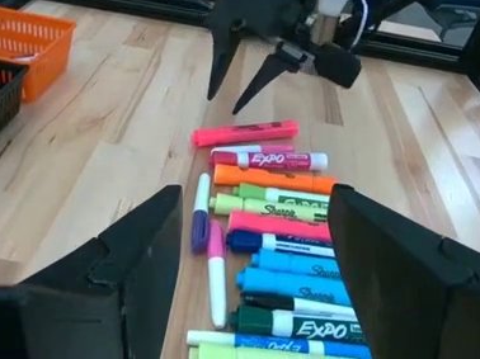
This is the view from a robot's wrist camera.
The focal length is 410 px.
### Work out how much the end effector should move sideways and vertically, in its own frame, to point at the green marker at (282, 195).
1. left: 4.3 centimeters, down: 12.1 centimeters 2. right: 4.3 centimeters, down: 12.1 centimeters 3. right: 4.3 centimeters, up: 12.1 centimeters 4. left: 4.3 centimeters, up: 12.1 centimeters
2

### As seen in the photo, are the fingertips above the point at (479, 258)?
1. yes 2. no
1

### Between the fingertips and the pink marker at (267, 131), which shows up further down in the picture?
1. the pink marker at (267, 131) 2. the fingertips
2

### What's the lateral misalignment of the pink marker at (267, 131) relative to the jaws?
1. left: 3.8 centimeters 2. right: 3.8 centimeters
2

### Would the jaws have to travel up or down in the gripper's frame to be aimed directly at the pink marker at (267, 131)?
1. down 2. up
1

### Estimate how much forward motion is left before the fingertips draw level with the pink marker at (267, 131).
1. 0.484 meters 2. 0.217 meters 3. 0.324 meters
3

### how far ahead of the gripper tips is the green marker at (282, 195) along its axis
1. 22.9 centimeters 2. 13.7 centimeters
1

